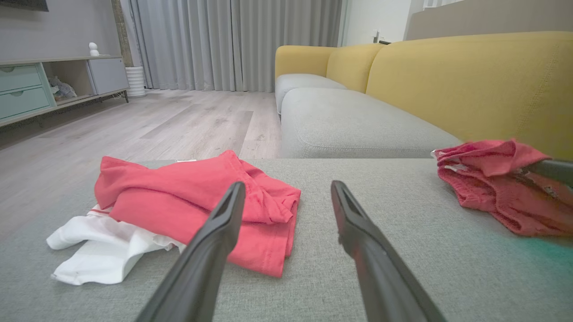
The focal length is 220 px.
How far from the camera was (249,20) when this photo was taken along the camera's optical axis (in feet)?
10.21

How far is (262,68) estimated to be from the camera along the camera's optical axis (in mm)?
3417

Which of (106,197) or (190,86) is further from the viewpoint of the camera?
(190,86)

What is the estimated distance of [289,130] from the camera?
815 millimetres

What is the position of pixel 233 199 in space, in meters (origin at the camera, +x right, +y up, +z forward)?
(-0.022, -0.012, 0.091)

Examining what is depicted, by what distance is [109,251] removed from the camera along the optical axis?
0.20 metres

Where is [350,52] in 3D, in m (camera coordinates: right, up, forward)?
(0.556, 1.039, 1.889)

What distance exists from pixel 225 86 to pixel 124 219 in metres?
3.67

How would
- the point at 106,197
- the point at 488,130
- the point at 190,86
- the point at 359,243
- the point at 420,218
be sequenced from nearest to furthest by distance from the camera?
the point at 359,243
the point at 106,197
the point at 420,218
the point at 488,130
the point at 190,86

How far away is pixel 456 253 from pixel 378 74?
4.768 ft

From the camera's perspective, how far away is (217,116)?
6.839 feet

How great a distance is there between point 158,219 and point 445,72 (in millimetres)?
1090

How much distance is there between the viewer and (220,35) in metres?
3.16

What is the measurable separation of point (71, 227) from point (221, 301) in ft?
0.62

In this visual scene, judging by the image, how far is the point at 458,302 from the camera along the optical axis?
0.569ft

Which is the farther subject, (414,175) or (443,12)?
(443,12)

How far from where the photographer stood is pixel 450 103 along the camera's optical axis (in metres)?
0.82

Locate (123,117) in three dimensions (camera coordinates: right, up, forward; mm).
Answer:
(-1484, 487, 1939)

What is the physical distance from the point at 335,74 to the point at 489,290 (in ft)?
7.94

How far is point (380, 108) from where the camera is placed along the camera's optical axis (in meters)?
0.96

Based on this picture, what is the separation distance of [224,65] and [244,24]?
0.64m

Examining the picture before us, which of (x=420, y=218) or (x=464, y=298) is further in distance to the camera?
(x=420, y=218)

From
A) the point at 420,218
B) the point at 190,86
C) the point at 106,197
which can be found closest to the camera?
the point at 106,197
